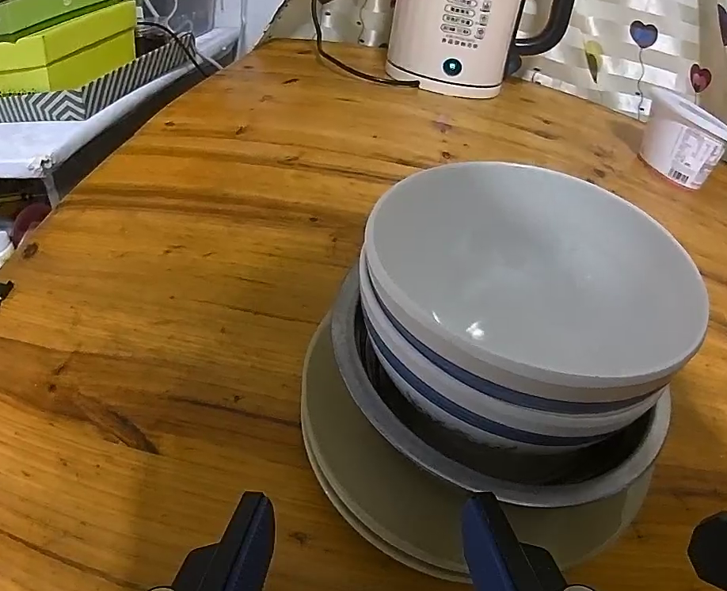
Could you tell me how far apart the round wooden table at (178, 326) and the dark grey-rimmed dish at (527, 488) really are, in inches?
About 7.2 inches.

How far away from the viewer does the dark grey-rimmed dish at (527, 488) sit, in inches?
About 4.8 inches.

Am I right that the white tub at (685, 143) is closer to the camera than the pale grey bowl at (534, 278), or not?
No.

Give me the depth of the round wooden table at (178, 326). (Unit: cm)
About 23.4 centimeters.

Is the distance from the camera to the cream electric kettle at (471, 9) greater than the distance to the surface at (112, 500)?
Yes.

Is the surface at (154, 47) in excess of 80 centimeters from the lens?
No.

